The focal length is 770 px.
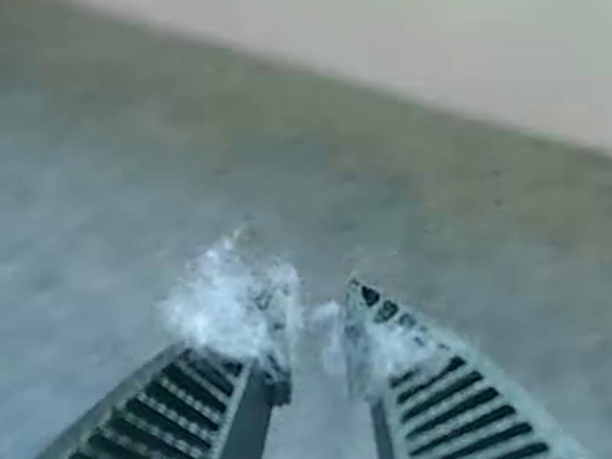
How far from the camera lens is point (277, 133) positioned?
466 millimetres

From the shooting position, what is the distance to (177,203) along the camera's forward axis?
39.2 cm

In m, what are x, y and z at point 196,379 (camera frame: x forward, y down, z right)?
(0.109, 0.021, -0.015)

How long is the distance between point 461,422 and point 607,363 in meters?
0.253

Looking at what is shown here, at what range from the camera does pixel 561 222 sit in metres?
0.416

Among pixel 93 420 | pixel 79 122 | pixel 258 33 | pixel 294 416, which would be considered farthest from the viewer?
pixel 258 33

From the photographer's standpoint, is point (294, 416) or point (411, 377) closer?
point (411, 377)

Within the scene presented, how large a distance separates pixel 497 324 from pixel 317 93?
228 millimetres

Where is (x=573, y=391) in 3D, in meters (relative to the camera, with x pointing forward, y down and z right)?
(0.312, 0.064, 0.106)

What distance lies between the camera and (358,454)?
0.275 meters

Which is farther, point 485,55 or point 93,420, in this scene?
point 485,55

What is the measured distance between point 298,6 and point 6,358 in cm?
29.0

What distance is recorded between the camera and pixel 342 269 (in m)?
0.361

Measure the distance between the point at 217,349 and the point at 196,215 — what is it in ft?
0.900

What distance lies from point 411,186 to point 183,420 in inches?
13.50

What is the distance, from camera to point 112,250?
0.355 metres

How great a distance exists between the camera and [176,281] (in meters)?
0.341

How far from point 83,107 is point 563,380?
0.312 m

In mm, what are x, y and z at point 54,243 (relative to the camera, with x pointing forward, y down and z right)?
(355, 6, -114)

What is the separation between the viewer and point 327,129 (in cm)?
47.8

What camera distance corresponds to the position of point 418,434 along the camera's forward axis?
0.100 m

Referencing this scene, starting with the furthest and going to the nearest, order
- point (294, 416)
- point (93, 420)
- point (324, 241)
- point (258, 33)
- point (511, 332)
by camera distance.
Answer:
point (258, 33) → point (324, 241) → point (511, 332) → point (294, 416) → point (93, 420)

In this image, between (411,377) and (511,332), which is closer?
(411,377)
